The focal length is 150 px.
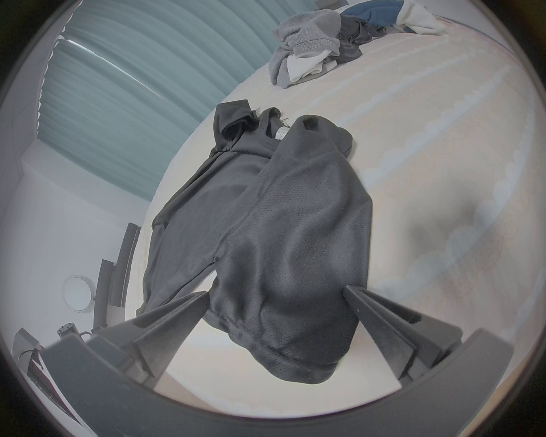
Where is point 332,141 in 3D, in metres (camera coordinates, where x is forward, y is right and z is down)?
(0.113, 0.052, -0.066)

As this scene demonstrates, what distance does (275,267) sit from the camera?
10.8 centimetres

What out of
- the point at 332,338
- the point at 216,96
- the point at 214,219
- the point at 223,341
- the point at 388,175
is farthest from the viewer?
the point at 216,96

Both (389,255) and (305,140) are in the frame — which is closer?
(389,255)

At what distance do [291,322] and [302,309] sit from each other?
12mm

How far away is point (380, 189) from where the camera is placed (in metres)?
0.090

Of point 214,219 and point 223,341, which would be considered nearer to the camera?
point 223,341

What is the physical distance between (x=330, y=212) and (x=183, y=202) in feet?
1.105

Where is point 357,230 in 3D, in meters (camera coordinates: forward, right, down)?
(0.088, 0.055, 0.008)

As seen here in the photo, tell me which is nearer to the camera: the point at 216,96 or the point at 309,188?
the point at 309,188

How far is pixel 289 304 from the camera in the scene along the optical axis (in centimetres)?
9.3

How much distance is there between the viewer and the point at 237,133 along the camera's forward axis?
0.242 meters

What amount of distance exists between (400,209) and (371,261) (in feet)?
0.131

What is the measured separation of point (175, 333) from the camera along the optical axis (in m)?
0.051

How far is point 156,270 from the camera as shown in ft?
0.956

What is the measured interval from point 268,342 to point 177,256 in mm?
228

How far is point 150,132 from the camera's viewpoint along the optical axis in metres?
1.188

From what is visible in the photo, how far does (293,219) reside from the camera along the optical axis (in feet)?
0.361

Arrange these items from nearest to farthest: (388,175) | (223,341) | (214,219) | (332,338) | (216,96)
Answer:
(332,338) < (388,175) < (223,341) < (214,219) < (216,96)

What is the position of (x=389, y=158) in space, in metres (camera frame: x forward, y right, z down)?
(0.092, 0.093, -0.047)

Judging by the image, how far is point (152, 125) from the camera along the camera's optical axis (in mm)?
1131

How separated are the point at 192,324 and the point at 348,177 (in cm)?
13.9

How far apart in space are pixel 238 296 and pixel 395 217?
131 mm
